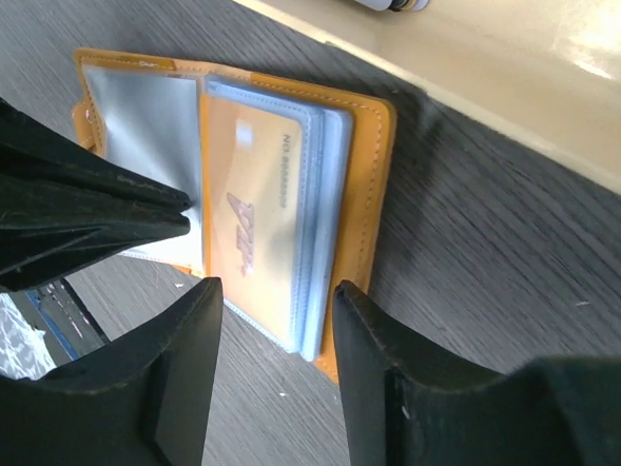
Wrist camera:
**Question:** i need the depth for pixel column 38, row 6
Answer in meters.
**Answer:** about 0.227 meters

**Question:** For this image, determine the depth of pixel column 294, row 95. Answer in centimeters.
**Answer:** about 14.4 centimeters

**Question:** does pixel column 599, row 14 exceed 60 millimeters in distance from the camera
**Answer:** yes

